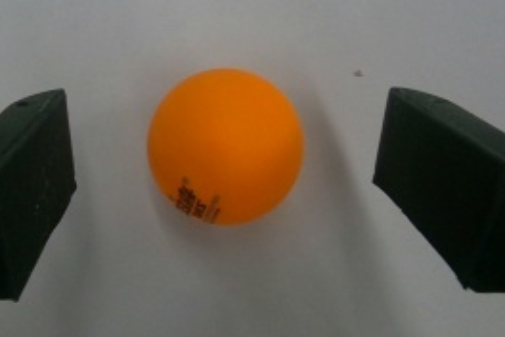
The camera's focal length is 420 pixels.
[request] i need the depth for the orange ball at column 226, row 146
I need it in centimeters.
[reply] 9.2 centimeters
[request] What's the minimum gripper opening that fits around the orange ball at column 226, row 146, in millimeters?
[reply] 37 millimeters
